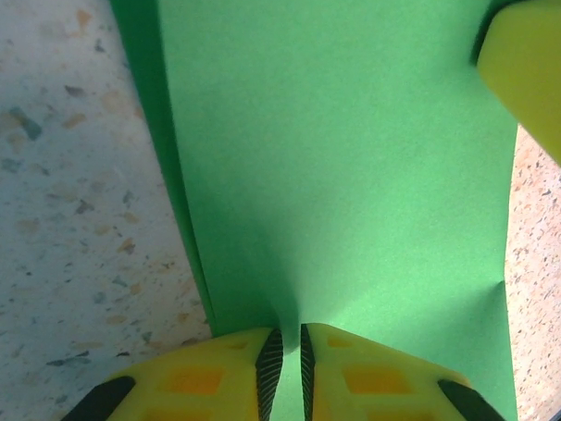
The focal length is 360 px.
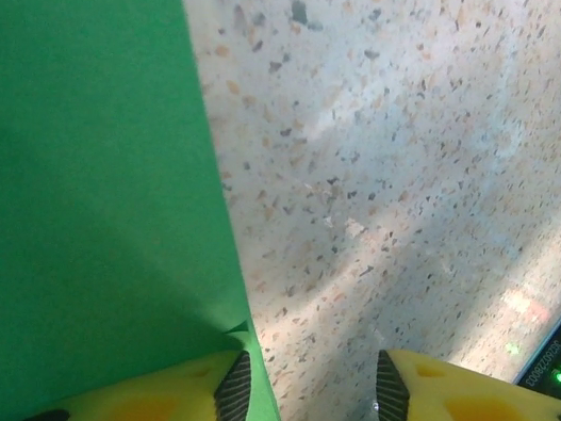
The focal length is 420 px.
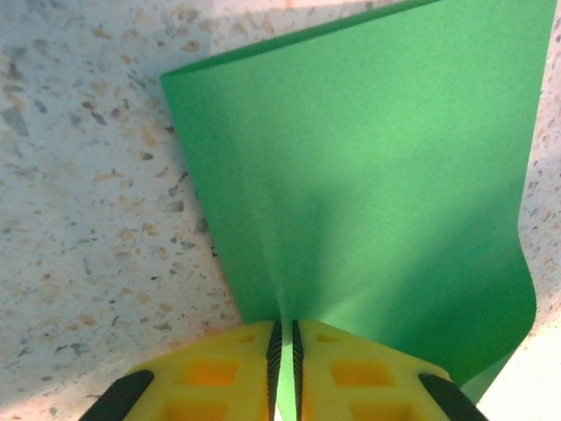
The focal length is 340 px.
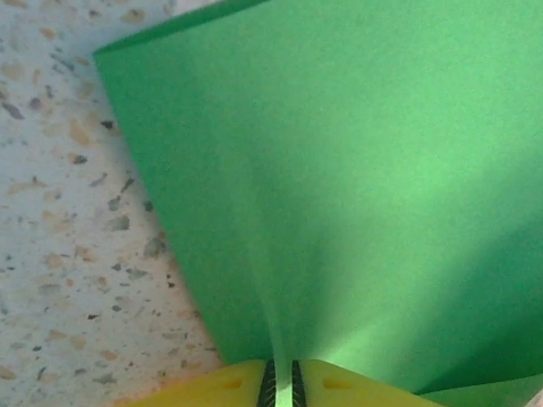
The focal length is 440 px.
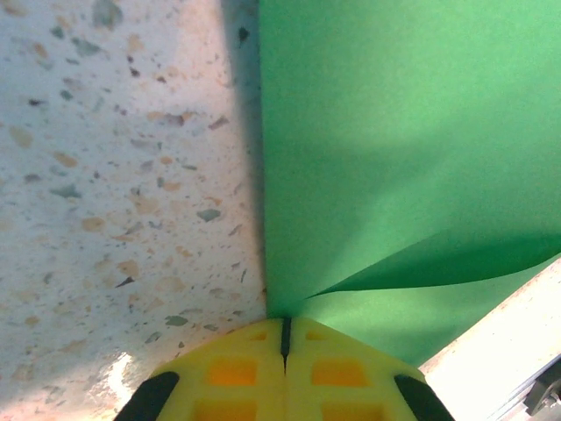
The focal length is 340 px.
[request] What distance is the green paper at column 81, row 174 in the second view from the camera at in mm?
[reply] roughly 57 mm
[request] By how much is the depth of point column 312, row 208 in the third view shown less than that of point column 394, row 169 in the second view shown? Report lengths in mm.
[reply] 24 mm
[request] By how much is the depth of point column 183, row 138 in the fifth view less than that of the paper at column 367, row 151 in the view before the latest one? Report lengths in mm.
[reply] 23 mm
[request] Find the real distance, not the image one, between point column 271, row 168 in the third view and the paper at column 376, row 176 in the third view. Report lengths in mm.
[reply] roughly 28 mm
